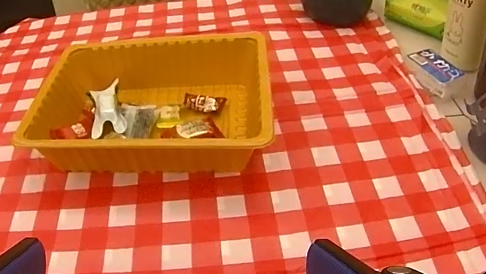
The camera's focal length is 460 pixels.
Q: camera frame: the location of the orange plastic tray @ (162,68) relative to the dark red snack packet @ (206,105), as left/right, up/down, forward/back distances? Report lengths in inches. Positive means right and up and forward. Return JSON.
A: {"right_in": -2.2, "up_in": 2.0, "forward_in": 1.9}
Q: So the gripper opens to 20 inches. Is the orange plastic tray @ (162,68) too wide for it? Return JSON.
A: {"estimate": false}
